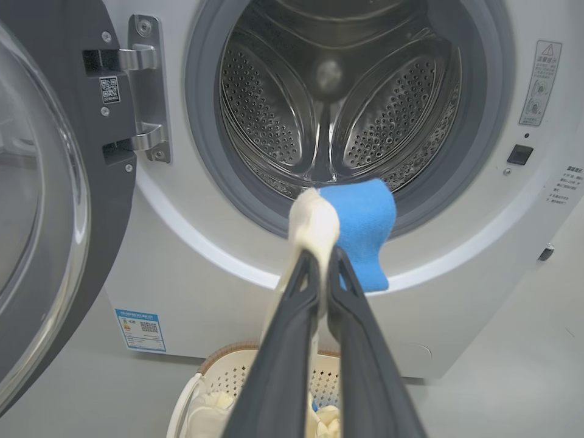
Prompt: Compared to the spot at (96, 212), how much farther from the lens is the spot at (181, 246) in mm? Use a full sentence.
Response: Relative to the camera, the spot at (181, 246) is deeper than the spot at (96, 212) by 129 mm.

Prompt: Camera-to-spot at (216, 385) range in mm? Use a full sentence.
Response: The z-distance from the camera to the spot at (216, 385) is 438 mm.

Prompt: What's the camera depth reading for the spot at (61, 263) in mm? Use a full sentence.
Response: The range from the camera to the spot at (61, 263) is 225 mm.

